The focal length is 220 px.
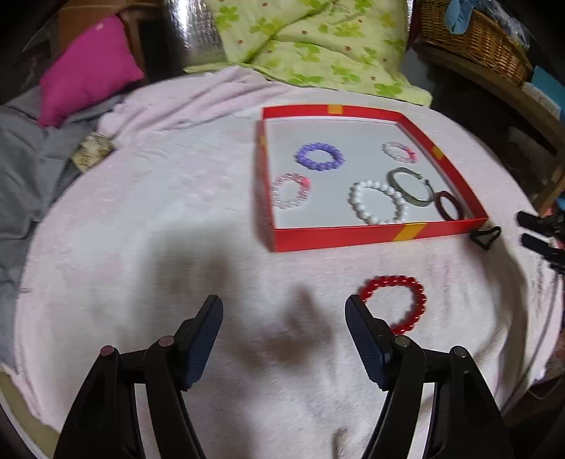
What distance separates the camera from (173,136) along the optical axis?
0.35 m

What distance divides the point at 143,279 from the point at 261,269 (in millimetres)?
115

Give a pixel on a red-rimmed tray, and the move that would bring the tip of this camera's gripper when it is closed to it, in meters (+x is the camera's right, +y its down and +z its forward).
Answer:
(353, 236), offset (0.059, -0.040, 0.043)

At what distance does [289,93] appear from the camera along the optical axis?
0.46 meters

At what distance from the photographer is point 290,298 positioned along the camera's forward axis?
16.5cm

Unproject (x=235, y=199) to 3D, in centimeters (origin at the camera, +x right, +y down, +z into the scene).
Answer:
(-5.0, -4.6, 22.7)

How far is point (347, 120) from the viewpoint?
12.61 inches

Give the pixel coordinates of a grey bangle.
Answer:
[410, 187]

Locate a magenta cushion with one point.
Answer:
(85, 67)

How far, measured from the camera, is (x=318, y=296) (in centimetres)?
16.5

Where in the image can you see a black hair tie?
[486, 237]

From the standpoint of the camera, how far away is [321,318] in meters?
0.15

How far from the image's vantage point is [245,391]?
12.5 centimetres

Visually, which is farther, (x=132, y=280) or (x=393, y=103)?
(x=393, y=103)

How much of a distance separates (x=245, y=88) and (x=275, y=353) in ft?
1.63

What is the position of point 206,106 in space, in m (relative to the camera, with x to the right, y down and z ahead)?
(-0.164, -0.295, 0.382)

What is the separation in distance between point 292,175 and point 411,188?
5.84 inches

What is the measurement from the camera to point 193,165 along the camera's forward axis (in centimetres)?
26.5

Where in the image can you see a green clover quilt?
[311,39]

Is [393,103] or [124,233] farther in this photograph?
[393,103]

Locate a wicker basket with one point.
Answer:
(473,35)

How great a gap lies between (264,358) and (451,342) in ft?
0.53

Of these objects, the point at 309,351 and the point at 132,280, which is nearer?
the point at 309,351
